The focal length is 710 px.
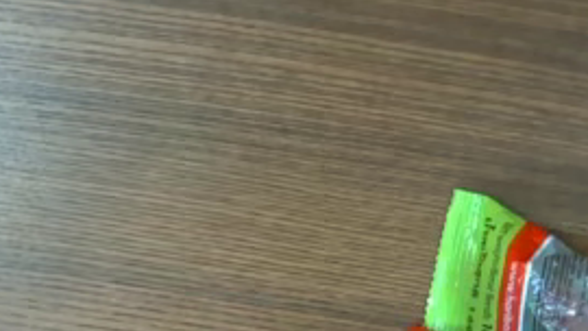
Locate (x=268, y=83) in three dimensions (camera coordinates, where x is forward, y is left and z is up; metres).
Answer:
(0.254, 0.009, 0.030)

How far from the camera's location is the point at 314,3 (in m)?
0.254

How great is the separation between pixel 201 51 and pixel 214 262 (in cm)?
7.6

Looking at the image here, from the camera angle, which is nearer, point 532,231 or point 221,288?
point 532,231

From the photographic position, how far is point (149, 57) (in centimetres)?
25.7

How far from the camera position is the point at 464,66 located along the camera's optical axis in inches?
9.88

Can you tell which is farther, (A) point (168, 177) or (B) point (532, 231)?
(A) point (168, 177)

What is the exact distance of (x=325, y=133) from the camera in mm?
253

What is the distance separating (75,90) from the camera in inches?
10.15

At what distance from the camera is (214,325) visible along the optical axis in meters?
0.255

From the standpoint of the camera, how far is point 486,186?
251mm

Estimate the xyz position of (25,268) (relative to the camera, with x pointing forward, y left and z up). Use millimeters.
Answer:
(258, 96, -37)

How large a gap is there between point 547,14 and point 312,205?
0.359ft

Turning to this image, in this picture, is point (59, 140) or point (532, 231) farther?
point (59, 140)

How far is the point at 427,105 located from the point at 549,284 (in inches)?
2.92

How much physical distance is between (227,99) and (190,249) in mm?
55

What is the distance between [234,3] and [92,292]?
0.116 meters

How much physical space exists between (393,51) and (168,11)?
83 mm

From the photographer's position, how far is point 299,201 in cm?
25.4

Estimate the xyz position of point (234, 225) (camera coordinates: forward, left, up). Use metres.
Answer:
(0.255, 0.021, -0.021)

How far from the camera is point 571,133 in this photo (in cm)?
24.9
